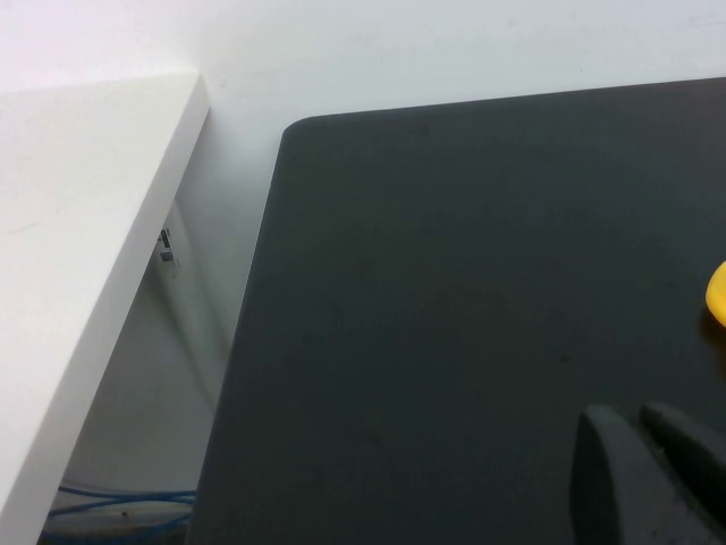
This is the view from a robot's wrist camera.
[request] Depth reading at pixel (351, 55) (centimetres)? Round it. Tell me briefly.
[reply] Roughly 69cm.
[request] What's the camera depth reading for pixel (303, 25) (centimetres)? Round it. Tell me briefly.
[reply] 67cm, roughly.
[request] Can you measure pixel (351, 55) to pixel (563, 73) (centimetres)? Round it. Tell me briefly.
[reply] My estimate is 21cm.
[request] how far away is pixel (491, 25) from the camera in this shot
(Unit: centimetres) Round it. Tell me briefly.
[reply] It's about 66cm away.
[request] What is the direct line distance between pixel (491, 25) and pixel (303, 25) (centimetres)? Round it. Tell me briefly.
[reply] ~18cm
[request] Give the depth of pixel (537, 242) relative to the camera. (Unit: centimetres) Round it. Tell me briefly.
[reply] Pixel (537, 242) sits about 52cm away.
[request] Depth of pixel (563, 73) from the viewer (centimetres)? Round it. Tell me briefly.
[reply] Around 69cm.
